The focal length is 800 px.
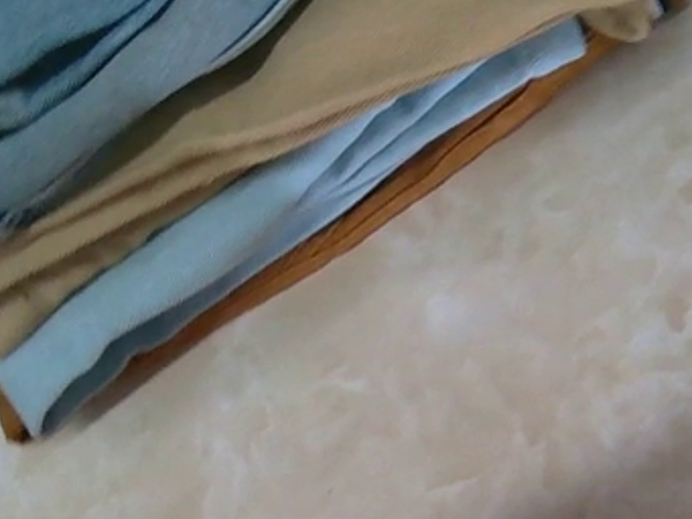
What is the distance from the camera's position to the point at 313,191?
0.315m

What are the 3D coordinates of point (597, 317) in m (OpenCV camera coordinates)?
(0.097, 0.022, 0.297)

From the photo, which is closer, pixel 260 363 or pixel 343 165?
pixel 343 165

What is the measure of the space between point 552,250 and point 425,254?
54 millimetres

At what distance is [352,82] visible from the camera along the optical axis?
265mm

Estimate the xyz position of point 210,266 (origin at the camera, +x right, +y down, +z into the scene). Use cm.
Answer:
(-5.1, 0.3, 31.8)

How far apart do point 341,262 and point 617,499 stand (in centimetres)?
15.2

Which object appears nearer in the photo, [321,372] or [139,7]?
[139,7]

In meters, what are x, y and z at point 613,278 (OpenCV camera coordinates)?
(0.103, 0.007, 0.299)

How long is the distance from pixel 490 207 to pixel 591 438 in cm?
10.4

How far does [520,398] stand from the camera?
0.986ft

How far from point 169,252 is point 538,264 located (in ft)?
0.473

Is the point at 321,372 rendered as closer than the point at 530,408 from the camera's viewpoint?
No

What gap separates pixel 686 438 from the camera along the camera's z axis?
270 millimetres

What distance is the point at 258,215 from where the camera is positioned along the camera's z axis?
1.024ft

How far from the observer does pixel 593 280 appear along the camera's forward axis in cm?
30.2

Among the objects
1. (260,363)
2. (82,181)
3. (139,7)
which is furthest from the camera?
(260,363)

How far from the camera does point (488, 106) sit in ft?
1.034

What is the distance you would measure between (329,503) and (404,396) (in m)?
0.053

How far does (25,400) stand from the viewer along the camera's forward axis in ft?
1.134

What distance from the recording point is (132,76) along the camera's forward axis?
0.271 meters

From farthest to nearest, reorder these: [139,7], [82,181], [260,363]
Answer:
[260,363], [82,181], [139,7]
